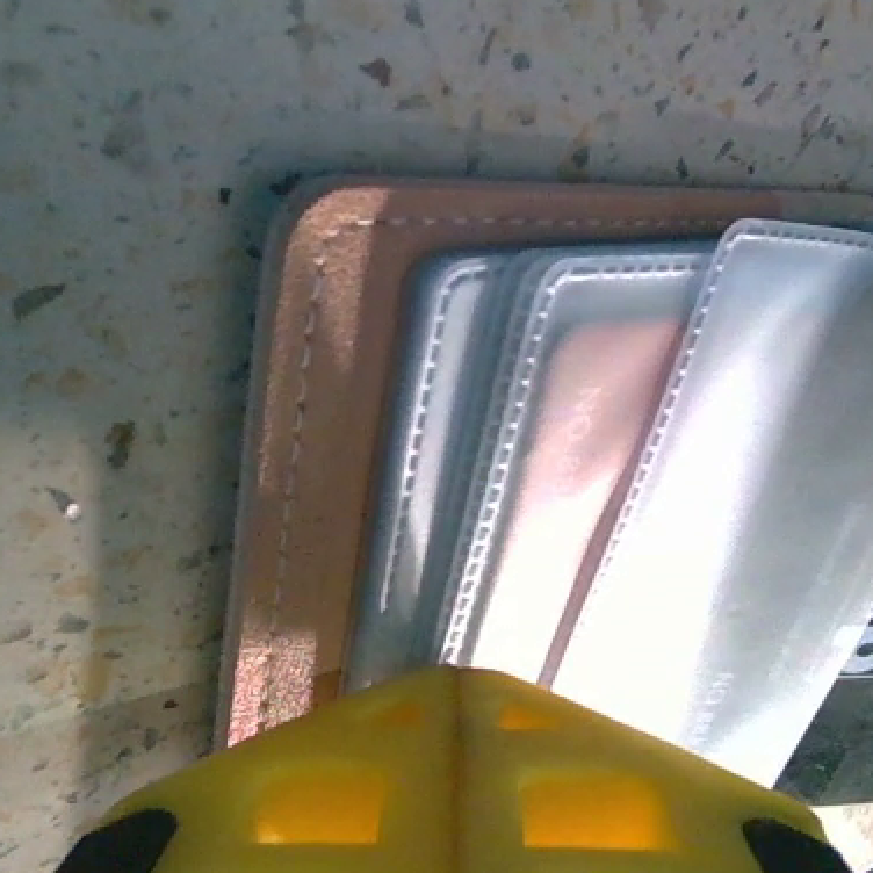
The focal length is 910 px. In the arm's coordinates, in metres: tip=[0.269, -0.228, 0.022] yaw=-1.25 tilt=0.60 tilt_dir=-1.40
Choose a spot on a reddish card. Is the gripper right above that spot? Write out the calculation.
Reddish card: pixel (595, 439)
Spot straight below the gripper: (392, 639)
Offset right in the picture ≈ 0.016 m
Offset up in the picture ≈ 0.028 m
Picture right, in the arm's axes = (cos(yaw), sin(yaw)) = (cos(-1.25), sin(-1.25)) = (0.315, -0.949)
Picture up, in the arm's axes = (-sin(yaw), cos(yaw)) = (0.949, 0.315)
Move = offset right × picture right + offset up × picture up = 0.016 × (0.315, -0.949) + 0.028 × (0.949, 0.315) = (0.032, -0.006) m
Target = tip + move = (0.269, -0.228) + (0.032, -0.006) = (0.301, -0.234) m
Distance to move = √(0.032² + (-0.006)²) = 0.033 m
Lined up (within 0.02 m)? 0.033 ≥ 0.02, so no
